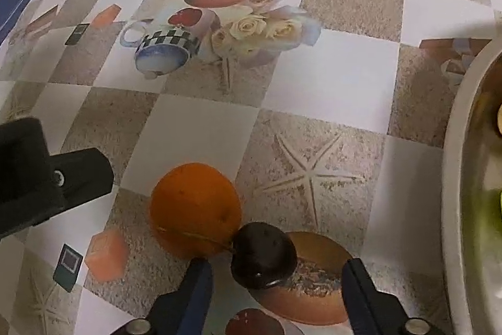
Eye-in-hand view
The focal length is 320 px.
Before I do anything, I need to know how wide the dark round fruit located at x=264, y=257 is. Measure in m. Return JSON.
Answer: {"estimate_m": 0.026}
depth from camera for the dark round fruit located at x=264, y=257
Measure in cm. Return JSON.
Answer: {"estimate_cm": 12.5}
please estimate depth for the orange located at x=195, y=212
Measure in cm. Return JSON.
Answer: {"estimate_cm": 12.1}
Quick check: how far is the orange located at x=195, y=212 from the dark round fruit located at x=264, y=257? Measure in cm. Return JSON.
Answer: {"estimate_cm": 3.2}
